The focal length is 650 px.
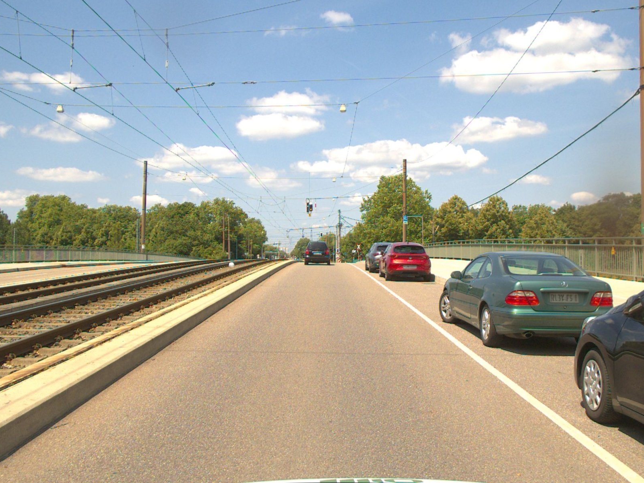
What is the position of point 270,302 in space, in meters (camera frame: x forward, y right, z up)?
(15.87, -1.26, -1.41)

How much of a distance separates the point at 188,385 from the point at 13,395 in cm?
181

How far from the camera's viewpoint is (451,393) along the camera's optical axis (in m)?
6.64

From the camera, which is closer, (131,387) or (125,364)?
(131,387)

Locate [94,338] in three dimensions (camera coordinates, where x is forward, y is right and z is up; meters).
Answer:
(8.95, -3.10, -1.26)

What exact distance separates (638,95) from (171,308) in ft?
49.7

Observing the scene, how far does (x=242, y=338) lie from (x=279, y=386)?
3223 millimetres

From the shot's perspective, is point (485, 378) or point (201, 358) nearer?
point (485, 378)

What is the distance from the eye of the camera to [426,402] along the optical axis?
612 cm

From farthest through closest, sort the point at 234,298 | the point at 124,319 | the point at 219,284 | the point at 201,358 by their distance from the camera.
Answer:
the point at 219,284 > the point at 234,298 > the point at 124,319 > the point at 201,358

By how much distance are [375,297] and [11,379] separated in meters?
12.3

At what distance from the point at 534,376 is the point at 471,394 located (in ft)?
4.06

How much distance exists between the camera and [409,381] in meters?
7.16

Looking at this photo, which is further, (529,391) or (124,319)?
(124,319)

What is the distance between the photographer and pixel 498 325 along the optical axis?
9.32 m

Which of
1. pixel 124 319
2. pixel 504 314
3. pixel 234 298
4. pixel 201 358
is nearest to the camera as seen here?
pixel 201 358

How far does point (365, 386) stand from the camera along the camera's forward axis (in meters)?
6.87

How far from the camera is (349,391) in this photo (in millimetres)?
6658

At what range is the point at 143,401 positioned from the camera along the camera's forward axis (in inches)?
241

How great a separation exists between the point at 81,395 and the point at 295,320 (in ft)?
21.6

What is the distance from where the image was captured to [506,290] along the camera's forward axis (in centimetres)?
919

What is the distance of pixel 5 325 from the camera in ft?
34.4

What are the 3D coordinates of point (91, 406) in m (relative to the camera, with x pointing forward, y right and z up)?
(5.97, -2.10, -1.43)
